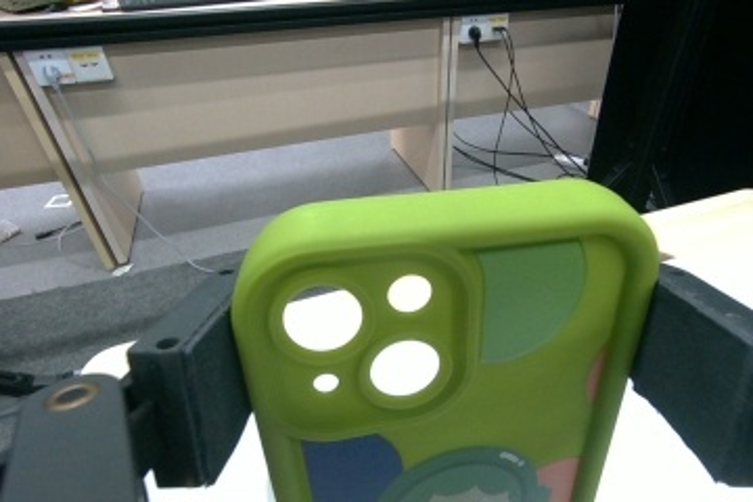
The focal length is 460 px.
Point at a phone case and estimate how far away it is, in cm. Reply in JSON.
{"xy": [438, 308], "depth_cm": 7.2}
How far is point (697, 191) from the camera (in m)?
1.33
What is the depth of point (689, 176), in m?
1.34
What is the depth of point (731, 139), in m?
1.21
